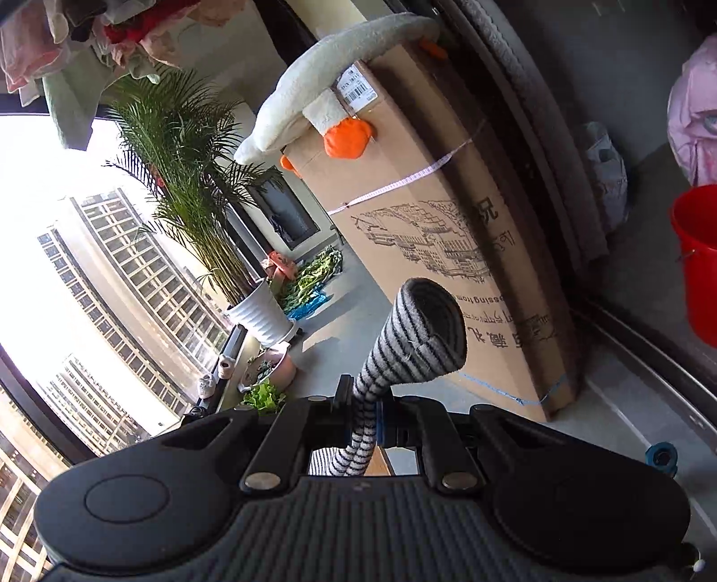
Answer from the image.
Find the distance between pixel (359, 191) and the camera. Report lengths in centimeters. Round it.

About 66 centimeters

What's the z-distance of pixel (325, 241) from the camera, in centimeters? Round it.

About 376 centimeters

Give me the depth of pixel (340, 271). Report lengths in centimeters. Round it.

About 276 centimeters

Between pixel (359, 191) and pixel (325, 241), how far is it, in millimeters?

About 3165 millimeters

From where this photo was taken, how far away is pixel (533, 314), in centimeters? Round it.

About 60 centimeters

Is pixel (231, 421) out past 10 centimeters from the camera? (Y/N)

N

